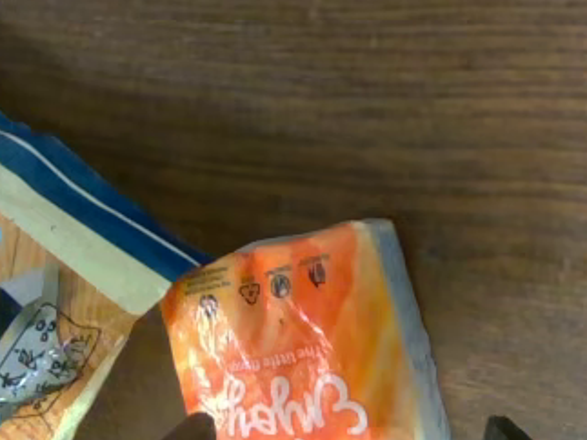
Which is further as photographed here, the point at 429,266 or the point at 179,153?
the point at 179,153

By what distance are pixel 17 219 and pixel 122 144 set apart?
44 millimetres

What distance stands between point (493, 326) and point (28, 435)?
0.10m

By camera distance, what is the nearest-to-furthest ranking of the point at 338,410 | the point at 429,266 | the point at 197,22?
the point at 338,410
the point at 429,266
the point at 197,22

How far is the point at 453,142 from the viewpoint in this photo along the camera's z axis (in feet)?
0.43

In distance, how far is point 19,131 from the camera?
0.16 meters

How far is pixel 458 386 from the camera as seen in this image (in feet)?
0.43

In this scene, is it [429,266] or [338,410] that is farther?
[429,266]

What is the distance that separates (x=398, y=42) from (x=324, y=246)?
0.05 meters

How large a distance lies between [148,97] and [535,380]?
12.2 centimetres

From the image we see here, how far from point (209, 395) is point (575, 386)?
0.08 m

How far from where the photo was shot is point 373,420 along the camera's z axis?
4.41 inches

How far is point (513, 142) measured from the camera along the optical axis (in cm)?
12.5

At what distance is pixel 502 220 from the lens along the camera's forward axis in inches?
4.98

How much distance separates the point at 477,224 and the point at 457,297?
0.68 inches

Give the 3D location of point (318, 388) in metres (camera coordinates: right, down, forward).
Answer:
(0.005, 0.033, 0.114)

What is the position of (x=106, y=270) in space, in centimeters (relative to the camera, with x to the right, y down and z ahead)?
(-3.7, 1.0, 12.3)

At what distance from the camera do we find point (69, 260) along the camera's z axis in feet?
0.41

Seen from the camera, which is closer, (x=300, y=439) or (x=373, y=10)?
(x=300, y=439)

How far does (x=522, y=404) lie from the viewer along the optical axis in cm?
12.6

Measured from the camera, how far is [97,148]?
17.2 centimetres

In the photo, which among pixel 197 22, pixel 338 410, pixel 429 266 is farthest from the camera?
pixel 197 22

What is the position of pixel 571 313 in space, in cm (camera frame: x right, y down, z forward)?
(6.0, 2.0, 12.1)
